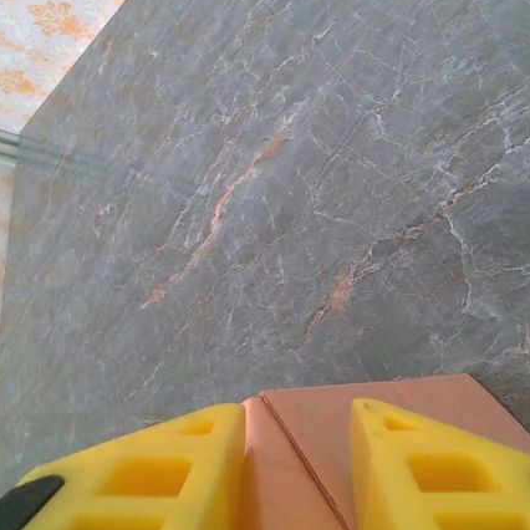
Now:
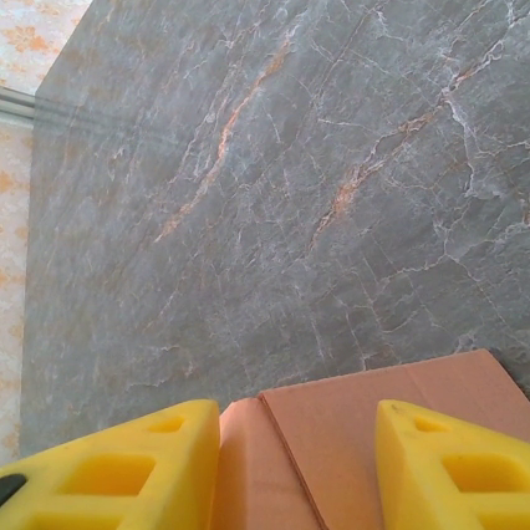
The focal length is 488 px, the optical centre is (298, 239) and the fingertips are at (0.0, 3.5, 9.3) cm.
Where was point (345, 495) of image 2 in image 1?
out of view
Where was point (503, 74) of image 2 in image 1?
[500, 197]
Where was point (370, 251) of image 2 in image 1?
[365, 353]
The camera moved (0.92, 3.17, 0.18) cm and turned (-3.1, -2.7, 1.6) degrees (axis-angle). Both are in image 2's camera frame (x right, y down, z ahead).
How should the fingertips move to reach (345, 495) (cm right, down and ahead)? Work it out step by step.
Match in image 1: out of view, so can't triangulate
Depth ≈ 9.0 cm
Right of the camera = (x - centre x) * depth / focal length = (345 - 298) * 9.0 / 488 = 0.9 cm
Down from the camera = (y - centre y) * depth / focal length = (495 - 239) * 9.0 / 488 = 4.7 cm
From the fingertips = (right, down, depth) - fingertips = (0.9, 4.7, 9.0) - (0.0, 3.5, 9.3) = (0.9, 1.2, -0.3) cm
Between the fingers? yes
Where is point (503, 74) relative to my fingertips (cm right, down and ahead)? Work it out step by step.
Match in image 1: (500, 197)
Lens distortion: small
Corrected for the turn = (500, 197) rotated by (3.1, 2.7, -1.6) degrees = (527, 163)
Parallax in y = 163 - 74 = 89 px
Pixels from centre = 163 - 239 = -76 px
Depth = (focal length * move down - pixels from centre * move ahead) / parallax = (488 * 3.17 - (-76) * 0.18) / 89 = (1546.96 - (-13.68)) / 89 = 1560.64 / 89 = 17.5 cm
Right of the camera = (x - centre x) * depth / focal length = (503 - 298) * 17.5 / 488 = 7.4 cm
Down from the camera = (y - centre y) * depth / focal length = (74 - 239) * 17.5 / 488 = -5.9 cm
From the fingertips = (right, down, depth) - fingertips = (7.4, -5.9, 17.5) - (0.0, 3.5, 9.3) = (7.4, -9.4, 8.2) cm
Between the fingers? no
